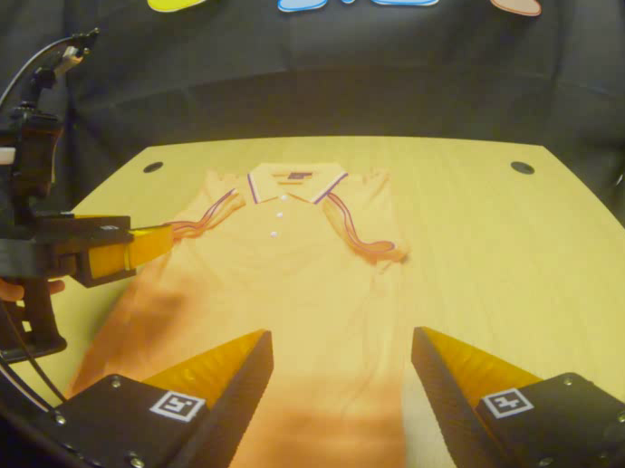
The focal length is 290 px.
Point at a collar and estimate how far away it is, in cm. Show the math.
Location: (318, 176)
Opposite edges: (248, 183), (337, 183)
Apparent span = 337 - 248 = 89 px
Physical span ≈ 15.9 cm
Depth = focal length · physical span / apparent span = 290 · 15.9 / 89 = 51.8 cm
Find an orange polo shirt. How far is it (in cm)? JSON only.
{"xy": [282, 262], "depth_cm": 35.0}
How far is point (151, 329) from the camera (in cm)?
25.5
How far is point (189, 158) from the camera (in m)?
0.627
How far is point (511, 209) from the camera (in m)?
0.420
